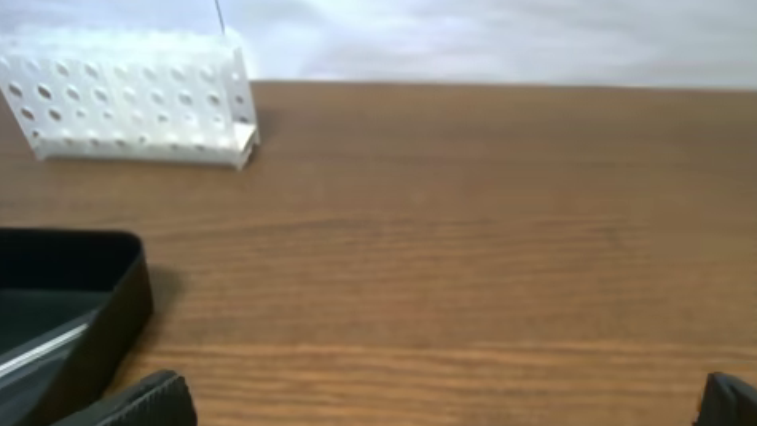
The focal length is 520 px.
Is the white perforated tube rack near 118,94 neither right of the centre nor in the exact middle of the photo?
yes
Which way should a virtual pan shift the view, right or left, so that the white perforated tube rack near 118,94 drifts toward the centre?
left
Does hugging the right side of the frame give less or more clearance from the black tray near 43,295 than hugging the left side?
more
